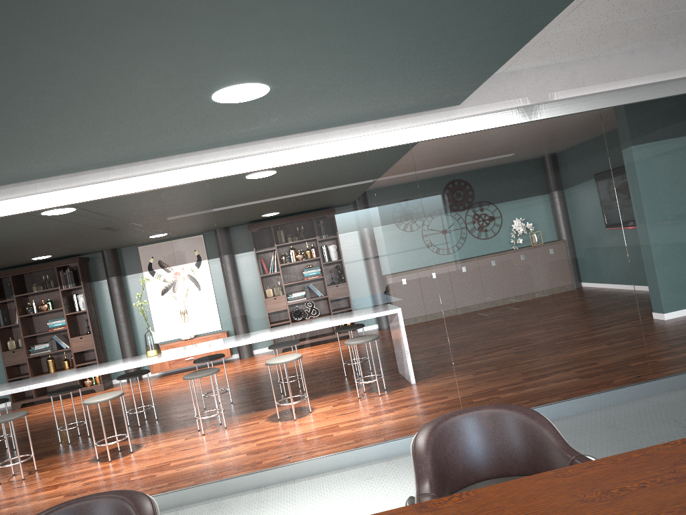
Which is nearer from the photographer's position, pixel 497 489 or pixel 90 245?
pixel 497 489

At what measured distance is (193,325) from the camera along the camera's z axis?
3.57 meters

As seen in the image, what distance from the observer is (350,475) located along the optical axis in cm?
348

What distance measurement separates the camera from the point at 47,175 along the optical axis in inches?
131

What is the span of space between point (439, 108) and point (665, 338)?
209 cm

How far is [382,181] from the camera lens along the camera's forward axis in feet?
12.1

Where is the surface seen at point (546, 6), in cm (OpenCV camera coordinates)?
(75, -93, 219)

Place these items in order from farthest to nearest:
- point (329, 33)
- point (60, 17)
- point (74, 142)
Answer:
point (74, 142), point (329, 33), point (60, 17)

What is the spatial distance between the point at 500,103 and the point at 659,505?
2.95m

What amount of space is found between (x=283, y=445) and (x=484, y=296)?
5.07 ft

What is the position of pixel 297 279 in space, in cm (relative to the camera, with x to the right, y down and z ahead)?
(-28, 14, 363)

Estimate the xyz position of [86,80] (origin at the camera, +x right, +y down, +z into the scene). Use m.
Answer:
(-0.87, -0.60, 2.03)

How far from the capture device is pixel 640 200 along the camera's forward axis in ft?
12.6

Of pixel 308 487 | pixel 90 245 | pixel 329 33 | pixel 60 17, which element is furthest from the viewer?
pixel 90 245

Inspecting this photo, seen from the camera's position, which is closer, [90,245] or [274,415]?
[274,415]

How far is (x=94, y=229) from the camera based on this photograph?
6137 millimetres

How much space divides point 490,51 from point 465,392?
2.07 metres

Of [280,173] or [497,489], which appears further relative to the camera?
[280,173]

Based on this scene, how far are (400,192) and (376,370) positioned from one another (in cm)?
111

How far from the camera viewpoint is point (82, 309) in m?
8.78

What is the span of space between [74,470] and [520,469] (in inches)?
166

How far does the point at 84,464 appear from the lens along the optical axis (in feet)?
16.0

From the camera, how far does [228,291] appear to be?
11.8 feet
